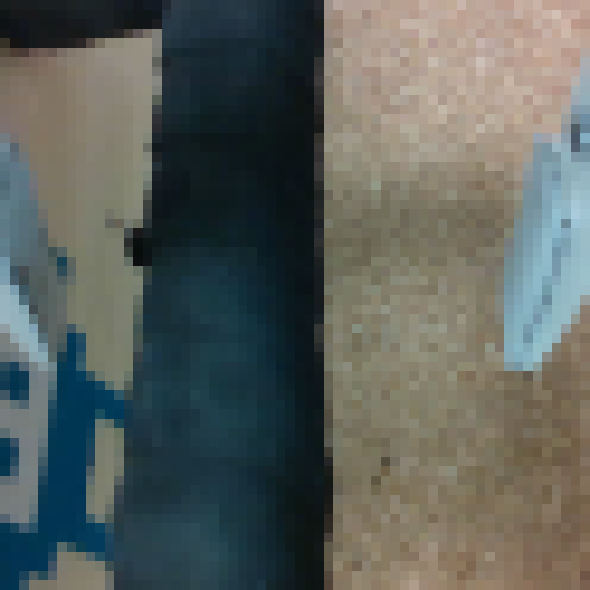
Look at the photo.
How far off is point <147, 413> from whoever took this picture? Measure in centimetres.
14.9 cm

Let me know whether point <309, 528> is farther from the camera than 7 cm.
yes

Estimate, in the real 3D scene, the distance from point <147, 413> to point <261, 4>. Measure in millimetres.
78 mm

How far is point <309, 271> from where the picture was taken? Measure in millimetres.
160 mm

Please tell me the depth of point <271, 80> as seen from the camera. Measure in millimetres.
173 mm

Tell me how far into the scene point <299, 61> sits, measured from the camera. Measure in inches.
7.0 in

